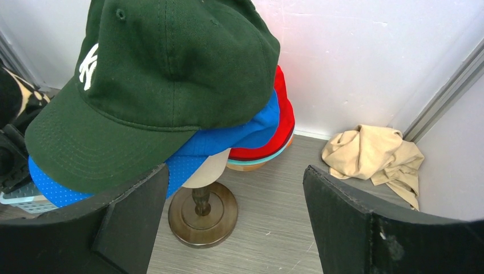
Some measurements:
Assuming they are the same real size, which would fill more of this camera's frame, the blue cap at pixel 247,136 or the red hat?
The blue cap.
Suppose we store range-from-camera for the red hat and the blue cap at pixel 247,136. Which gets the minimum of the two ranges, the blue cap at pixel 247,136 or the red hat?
The blue cap.
